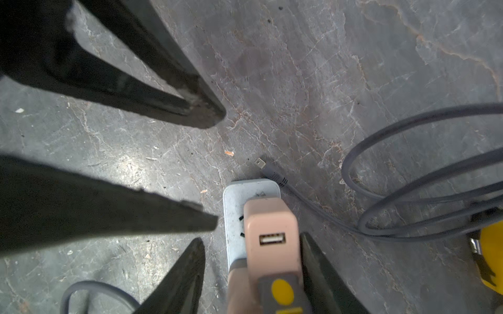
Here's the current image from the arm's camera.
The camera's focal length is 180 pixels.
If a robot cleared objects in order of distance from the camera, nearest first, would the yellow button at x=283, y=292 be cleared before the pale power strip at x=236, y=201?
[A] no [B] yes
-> [B] yes
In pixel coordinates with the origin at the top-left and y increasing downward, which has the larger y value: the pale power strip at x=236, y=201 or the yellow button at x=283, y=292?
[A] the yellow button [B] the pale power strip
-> [A] the yellow button
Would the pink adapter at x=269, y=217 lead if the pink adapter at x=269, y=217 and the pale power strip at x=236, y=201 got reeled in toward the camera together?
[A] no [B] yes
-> [B] yes
